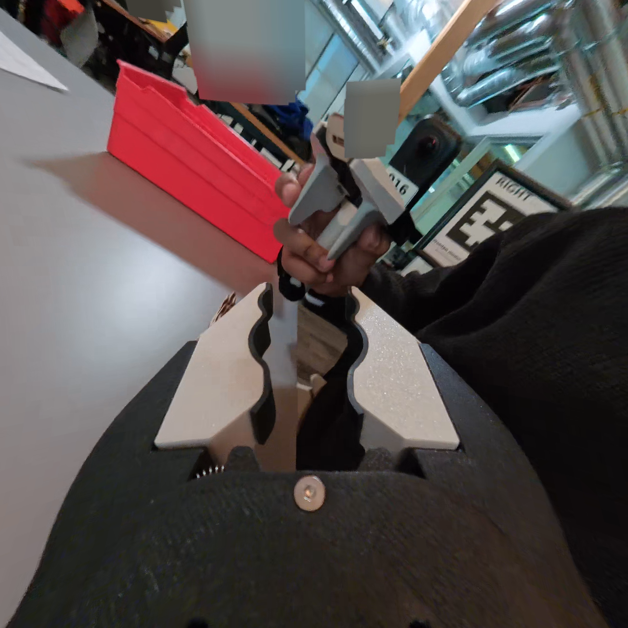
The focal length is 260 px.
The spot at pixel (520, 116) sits 115.9in from the camera.
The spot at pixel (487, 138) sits 127.1in from the camera.
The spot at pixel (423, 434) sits 2.5in from the camera.
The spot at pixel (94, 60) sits 104.5in from the camera.
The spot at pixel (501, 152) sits 133.6in from the camera.
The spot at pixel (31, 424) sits 5.0in from the camera.
